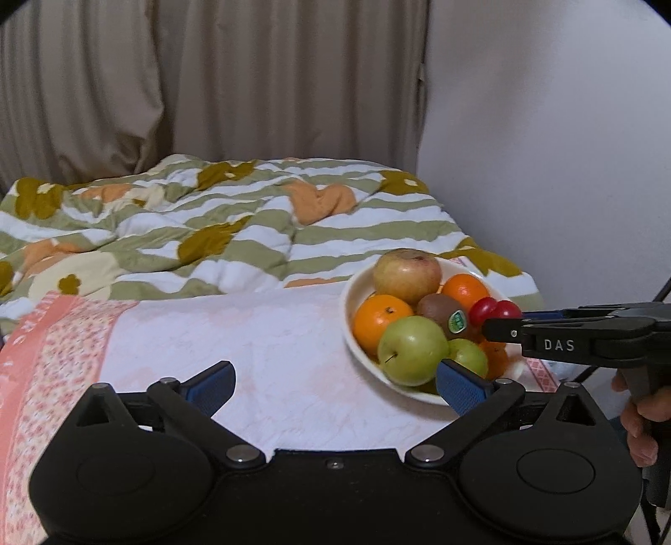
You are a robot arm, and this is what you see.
Input: Is the spot at pixel [398, 385] further away from the camera than the spot at pixel [516, 195]? Answer yes or no.
Output: no
Input: Checking: how far is the spot at pixel [180, 105] from my camera right now?
Output: Maybe 100.1 centimetres.
Input: How much distance separates the camera from the spot at pixel [429, 406]?
Output: Roughly 26.2 centimetres.
Input: In terms of distance to the camera, which is greater: the spot at pixel [280, 417] or the spot at pixel [121, 172]?
Output: The spot at pixel [121, 172] is further away.
Input: how far the spot at pixel [180, 105] from the spot at pixel [280, 417]
Output: 129.2 centimetres or so.
